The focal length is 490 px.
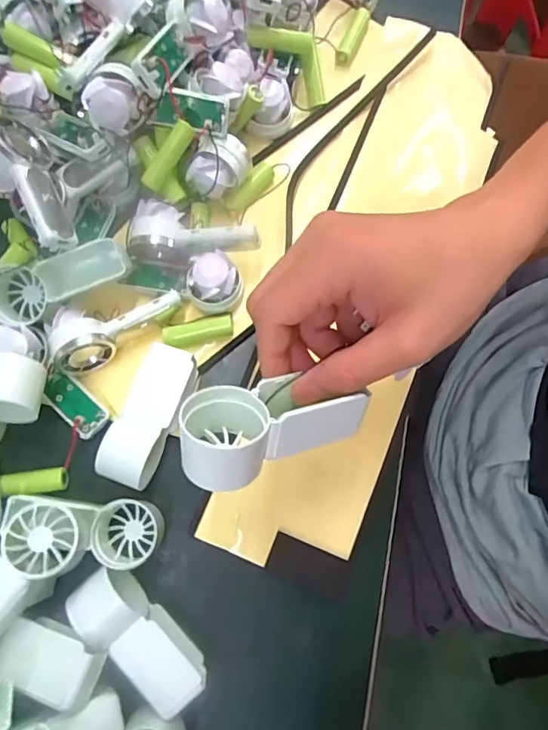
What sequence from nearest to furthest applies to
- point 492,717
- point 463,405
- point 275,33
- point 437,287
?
point 437,287
point 275,33
point 463,405
point 492,717

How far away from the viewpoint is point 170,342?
346 millimetres

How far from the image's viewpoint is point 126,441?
31.5 cm

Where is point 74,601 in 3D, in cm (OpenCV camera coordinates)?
(-11.8, 14.0, 28.6)

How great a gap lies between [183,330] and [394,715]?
0.830 meters

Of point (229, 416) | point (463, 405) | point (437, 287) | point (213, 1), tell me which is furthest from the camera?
point (463, 405)

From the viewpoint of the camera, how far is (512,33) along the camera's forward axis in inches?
46.52

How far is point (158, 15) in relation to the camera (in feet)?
1.127

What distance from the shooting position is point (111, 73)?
1.011ft

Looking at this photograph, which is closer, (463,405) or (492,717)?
(463,405)

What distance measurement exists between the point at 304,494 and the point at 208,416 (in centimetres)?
11.6

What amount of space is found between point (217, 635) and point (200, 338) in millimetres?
199

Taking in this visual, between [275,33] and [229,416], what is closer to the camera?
[229,416]

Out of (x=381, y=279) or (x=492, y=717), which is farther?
(x=492, y=717)

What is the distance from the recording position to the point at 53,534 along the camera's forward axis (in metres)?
0.270

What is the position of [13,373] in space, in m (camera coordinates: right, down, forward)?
(-0.157, 0.005, 0.292)

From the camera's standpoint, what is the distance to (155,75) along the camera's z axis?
0.302 metres

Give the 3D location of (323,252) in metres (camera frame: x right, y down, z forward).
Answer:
(0.021, -0.048, 0.208)

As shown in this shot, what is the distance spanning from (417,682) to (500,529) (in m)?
0.627

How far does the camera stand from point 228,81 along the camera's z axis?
0.330 metres

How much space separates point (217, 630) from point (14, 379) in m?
0.206

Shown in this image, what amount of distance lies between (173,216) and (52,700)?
303mm

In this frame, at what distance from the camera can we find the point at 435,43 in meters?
0.402
